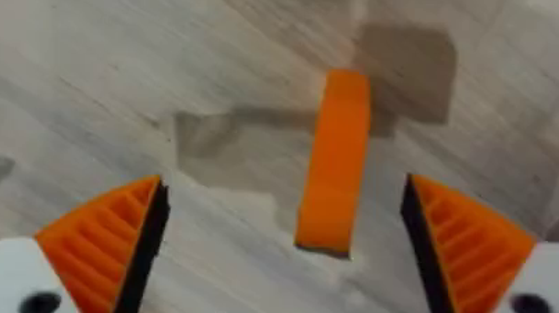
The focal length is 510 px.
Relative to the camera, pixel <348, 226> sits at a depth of 16.7 cm.
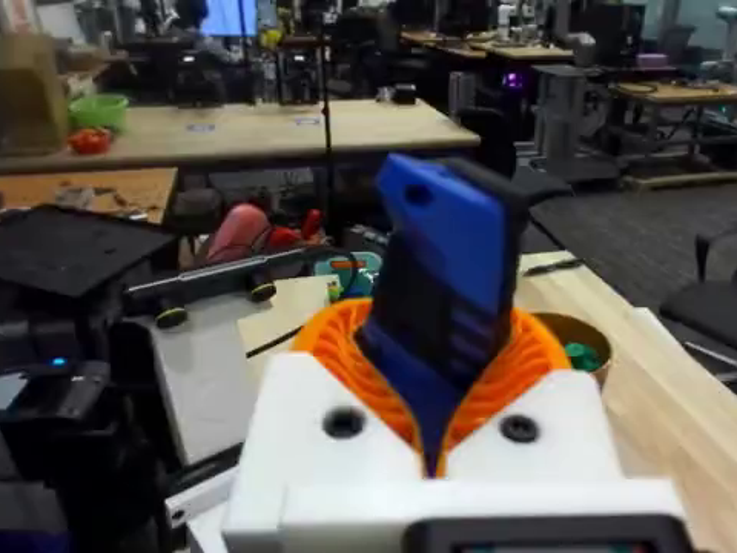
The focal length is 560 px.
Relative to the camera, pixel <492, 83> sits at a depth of 499.4 cm.
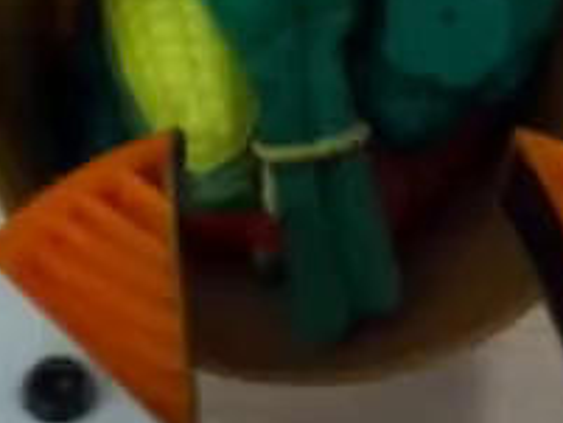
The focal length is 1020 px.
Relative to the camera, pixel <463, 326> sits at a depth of 23.3 cm.
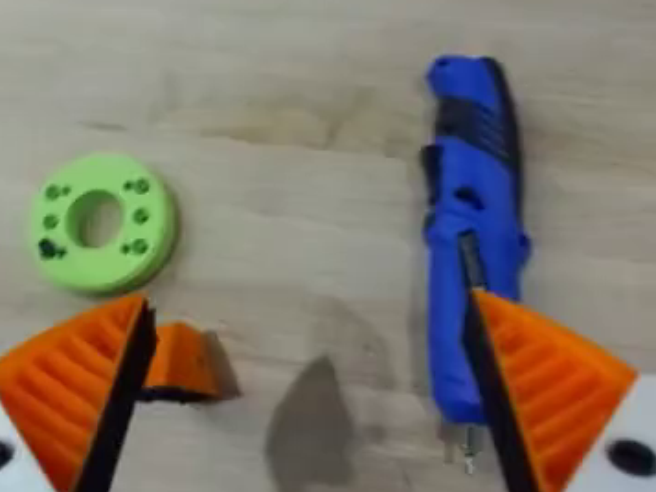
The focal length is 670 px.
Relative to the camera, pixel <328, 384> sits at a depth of 37.8 cm.
